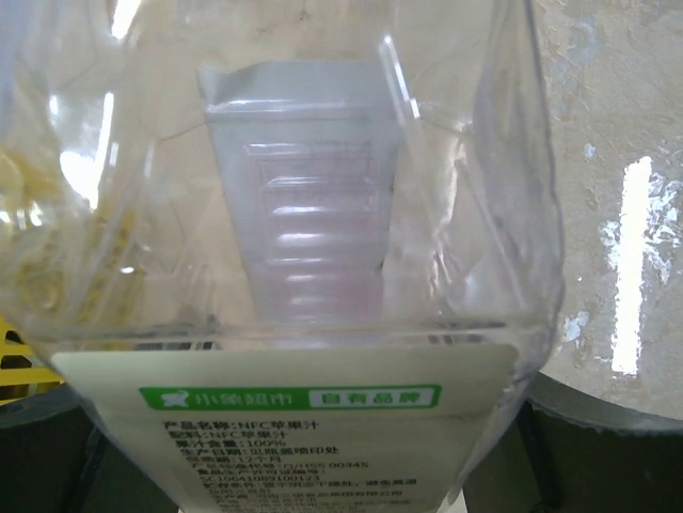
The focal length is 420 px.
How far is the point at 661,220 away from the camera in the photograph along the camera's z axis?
0.233m

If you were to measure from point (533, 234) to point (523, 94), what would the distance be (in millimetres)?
95

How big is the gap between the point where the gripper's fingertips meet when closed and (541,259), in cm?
16.3

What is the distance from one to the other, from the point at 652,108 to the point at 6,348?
0.416m

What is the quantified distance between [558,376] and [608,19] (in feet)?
0.741

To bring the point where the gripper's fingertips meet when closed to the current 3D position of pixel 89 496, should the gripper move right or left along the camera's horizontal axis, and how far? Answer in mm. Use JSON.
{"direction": "left", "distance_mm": 41}

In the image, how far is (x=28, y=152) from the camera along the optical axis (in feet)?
0.808

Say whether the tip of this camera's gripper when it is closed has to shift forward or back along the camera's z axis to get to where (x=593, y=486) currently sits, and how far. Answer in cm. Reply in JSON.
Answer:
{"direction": "back", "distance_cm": 9.0}

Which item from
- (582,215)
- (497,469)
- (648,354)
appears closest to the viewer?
(497,469)

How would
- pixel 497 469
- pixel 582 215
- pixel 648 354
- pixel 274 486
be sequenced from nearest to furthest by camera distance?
pixel 274 486
pixel 497 469
pixel 648 354
pixel 582 215

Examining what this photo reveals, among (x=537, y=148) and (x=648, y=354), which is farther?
(x=537, y=148)

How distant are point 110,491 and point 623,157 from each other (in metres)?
0.289

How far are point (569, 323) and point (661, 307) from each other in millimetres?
47

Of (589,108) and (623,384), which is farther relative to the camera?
(589,108)

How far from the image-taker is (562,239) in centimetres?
25.0

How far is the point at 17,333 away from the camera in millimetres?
254

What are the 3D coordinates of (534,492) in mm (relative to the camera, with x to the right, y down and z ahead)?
(34, 42, 75)

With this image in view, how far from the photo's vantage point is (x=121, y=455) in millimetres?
84

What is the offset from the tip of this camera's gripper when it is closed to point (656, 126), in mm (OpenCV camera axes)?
(190, -103, 94)

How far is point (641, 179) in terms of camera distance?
240 mm

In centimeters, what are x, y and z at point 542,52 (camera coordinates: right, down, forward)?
(12.9, -13.7, 27.3)

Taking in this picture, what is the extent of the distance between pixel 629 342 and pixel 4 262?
352 millimetres

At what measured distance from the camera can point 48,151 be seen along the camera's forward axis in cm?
25.5

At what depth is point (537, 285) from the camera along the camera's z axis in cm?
24.7

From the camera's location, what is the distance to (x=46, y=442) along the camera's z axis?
0.067 m

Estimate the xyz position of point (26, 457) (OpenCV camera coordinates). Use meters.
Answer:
(-0.050, 0.030, 0.063)

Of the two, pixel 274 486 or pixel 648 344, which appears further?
pixel 648 344
